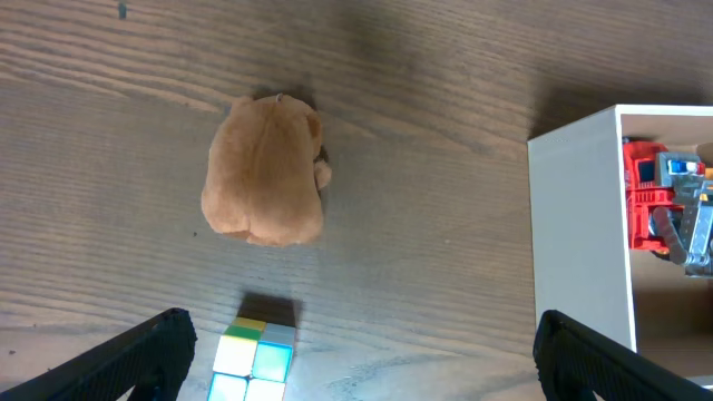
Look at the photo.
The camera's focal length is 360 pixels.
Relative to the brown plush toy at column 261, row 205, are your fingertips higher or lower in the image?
lower
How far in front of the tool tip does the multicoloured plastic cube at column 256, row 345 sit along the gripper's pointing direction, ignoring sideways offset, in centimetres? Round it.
11 centimetres
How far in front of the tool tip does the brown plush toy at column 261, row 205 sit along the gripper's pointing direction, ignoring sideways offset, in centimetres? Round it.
13 centimetres
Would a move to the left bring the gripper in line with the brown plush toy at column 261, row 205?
yes
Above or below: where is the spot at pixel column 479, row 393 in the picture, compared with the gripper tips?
below
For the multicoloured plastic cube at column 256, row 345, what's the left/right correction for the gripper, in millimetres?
left by 72 millimetres
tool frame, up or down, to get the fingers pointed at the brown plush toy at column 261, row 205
down
